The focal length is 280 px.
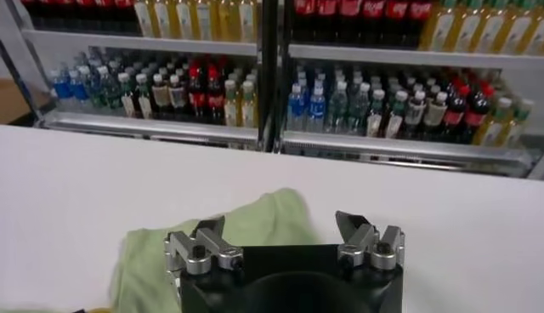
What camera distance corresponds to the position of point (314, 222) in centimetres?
25.7

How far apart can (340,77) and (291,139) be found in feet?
0.980

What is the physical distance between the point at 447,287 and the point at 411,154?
0.902m

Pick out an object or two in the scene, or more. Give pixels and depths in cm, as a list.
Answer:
- shirt (152, 254): 23.0 cm

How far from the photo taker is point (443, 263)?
22.7cm

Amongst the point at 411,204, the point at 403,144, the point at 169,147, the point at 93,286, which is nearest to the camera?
the point at 93,286

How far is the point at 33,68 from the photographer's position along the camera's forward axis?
113.8cm

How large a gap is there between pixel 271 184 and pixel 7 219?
244mm

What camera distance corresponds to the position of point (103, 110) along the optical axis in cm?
118.8

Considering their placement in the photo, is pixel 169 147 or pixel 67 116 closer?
pixel 169 147

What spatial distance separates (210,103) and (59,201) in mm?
868

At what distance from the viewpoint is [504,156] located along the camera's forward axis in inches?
39.26

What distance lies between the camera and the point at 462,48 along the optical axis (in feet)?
2.921

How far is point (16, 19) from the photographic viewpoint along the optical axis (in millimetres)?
1028

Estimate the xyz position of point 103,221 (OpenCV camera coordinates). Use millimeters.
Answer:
(-156, 56, 254)

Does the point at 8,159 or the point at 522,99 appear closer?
the point at 8,159

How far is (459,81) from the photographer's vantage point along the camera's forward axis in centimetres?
99.9

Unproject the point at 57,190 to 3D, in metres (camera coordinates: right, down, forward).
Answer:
(-0.220, 0.031, 0.282)
